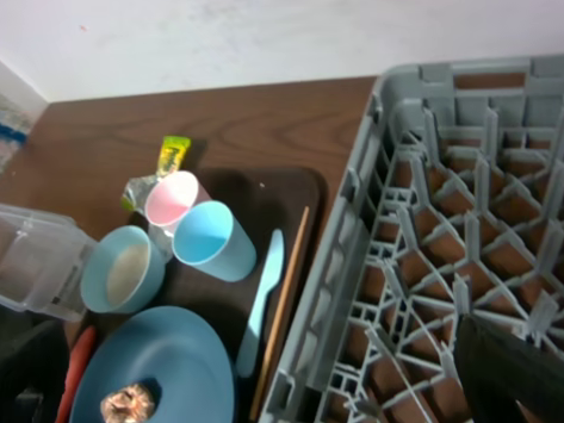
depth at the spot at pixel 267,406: 28.8 cm
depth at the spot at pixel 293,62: 57.9 cm
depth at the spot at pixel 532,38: 43.8 cm
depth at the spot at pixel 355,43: 51.4 cm
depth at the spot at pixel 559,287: 32.9 cm
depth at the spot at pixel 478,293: 35.7 cm
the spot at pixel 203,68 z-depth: 66.0 cm
